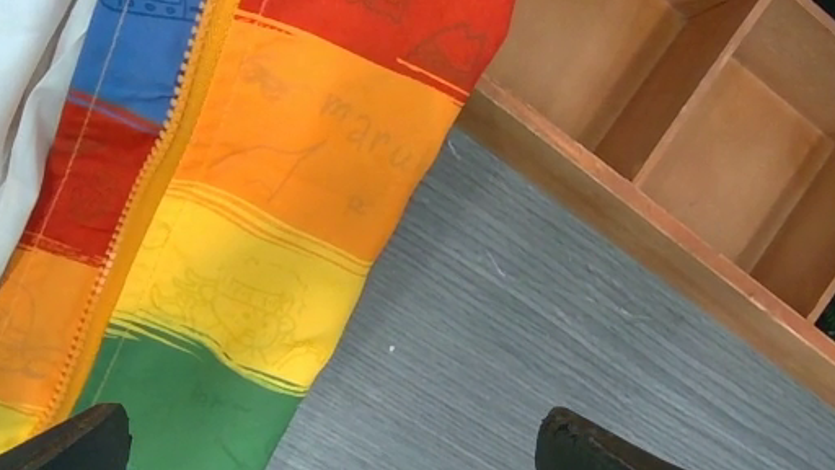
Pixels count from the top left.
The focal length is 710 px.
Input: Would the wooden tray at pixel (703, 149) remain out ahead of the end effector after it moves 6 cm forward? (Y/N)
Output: Y
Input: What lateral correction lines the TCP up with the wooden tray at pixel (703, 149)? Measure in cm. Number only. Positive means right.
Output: +15.0
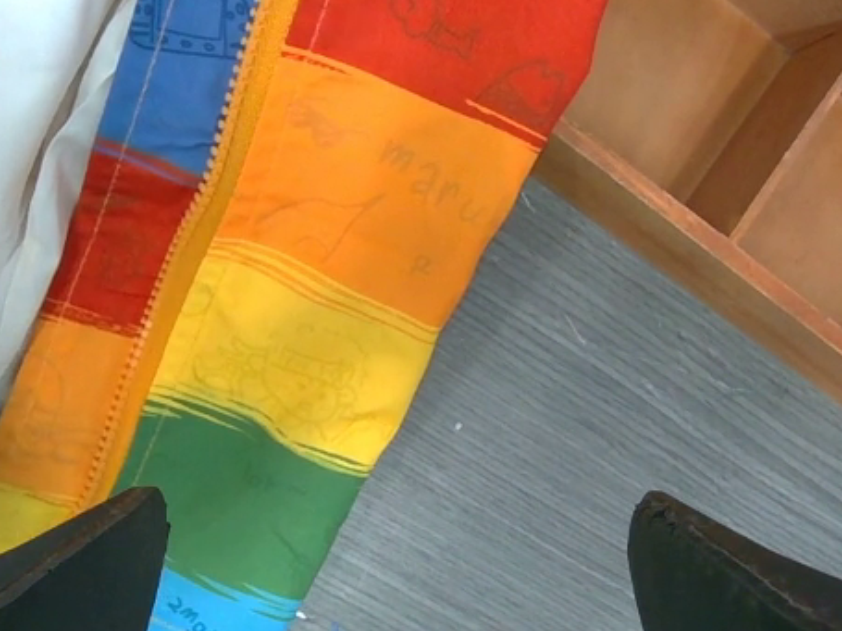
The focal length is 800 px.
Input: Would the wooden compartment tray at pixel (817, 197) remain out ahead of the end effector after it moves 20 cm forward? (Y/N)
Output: N
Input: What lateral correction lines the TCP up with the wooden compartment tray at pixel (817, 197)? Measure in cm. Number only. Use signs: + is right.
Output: +15.0
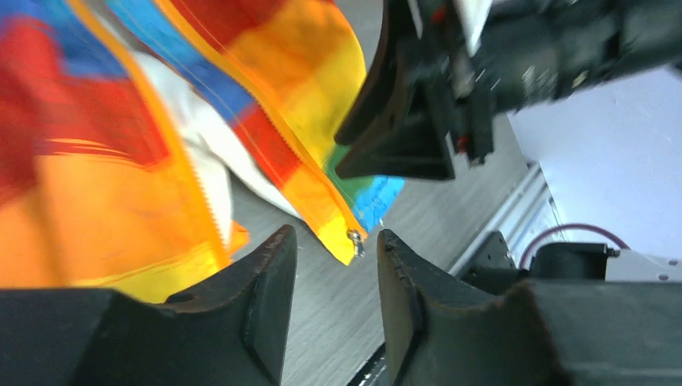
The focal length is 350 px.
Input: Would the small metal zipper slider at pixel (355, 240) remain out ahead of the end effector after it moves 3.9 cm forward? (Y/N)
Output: Y
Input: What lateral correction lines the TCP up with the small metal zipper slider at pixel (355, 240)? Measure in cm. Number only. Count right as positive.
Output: +1.6
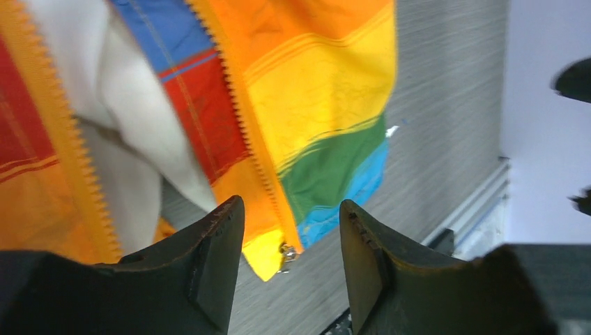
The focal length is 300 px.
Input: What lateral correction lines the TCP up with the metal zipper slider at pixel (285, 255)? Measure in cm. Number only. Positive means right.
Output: -0.5
